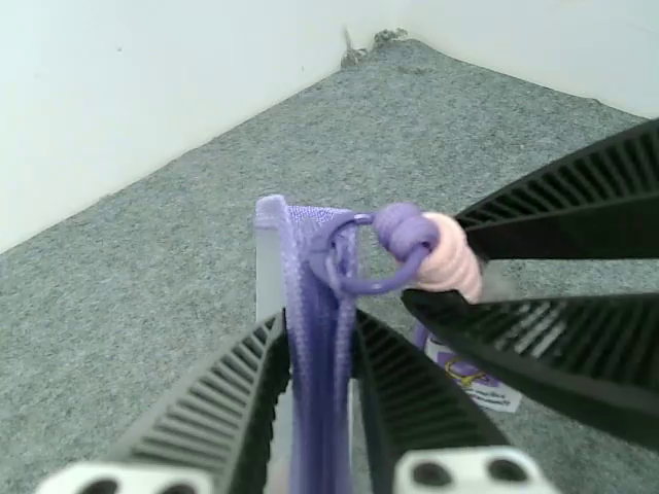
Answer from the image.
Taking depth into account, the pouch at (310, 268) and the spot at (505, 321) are 2 in apart.
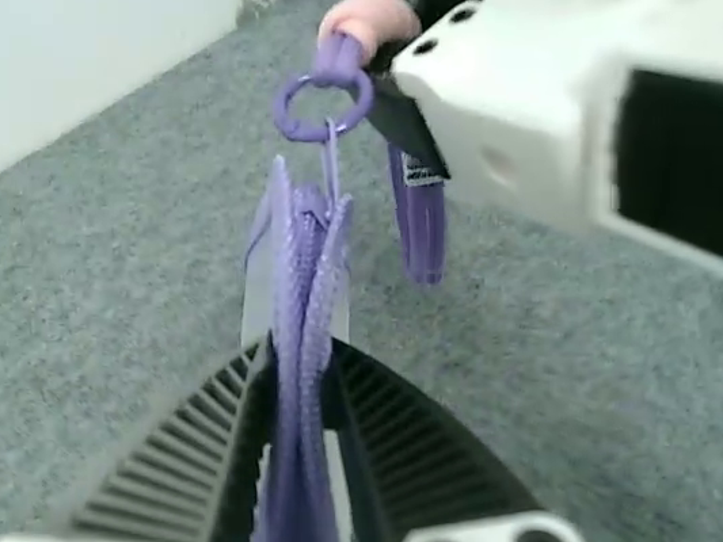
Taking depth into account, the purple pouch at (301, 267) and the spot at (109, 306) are 12 in apart.
